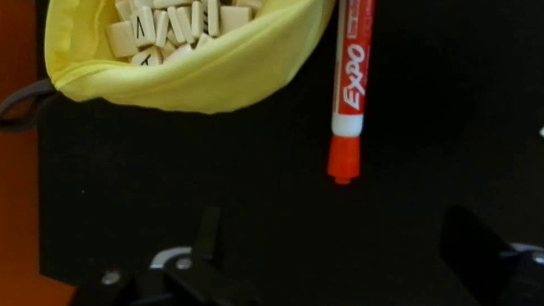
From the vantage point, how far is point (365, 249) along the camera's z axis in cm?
25.8

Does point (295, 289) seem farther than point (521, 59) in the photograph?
Yes

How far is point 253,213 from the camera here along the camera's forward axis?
0.271m

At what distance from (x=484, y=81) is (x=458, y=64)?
16 mm

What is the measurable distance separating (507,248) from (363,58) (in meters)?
0.119

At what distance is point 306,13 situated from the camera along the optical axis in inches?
7.17

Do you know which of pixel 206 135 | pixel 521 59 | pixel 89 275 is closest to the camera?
pixel 521 59

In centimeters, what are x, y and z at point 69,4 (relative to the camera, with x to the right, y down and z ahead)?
(-10.6, -7.8, 21.4)

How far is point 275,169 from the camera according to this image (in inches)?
10.25

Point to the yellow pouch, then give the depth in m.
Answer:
(210, 89), 0.207 m

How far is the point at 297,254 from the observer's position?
10.64 inches

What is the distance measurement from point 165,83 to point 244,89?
41mm

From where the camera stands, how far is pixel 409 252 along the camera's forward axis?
252 mm

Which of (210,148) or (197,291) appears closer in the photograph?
(197,291)

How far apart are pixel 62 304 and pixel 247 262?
1.167 ft

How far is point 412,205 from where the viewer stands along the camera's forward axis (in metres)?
0.244

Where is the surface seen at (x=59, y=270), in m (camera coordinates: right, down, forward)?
(-0.175, 0.097, 0.328)

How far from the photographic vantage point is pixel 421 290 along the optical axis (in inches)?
10.06
